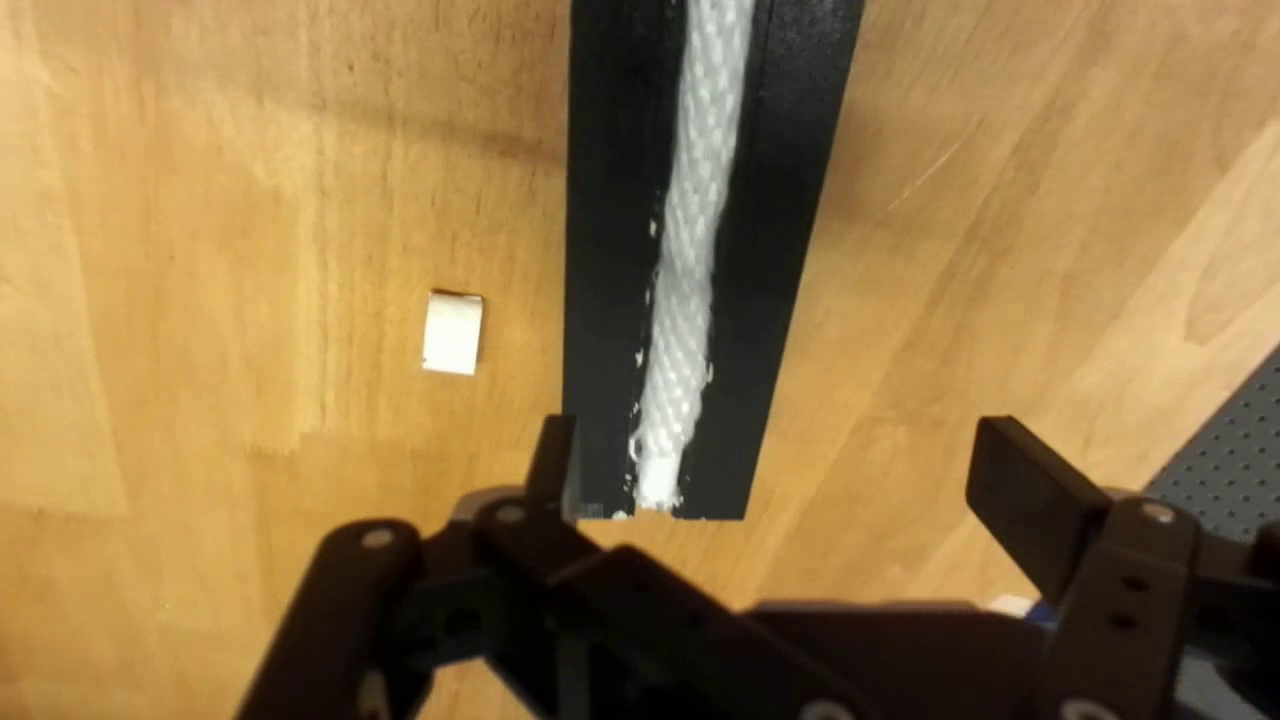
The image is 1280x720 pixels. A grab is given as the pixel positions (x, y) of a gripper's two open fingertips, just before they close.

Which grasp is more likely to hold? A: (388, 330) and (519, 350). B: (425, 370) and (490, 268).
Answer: A

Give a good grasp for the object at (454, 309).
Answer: [[400, 321], [509, 333]]

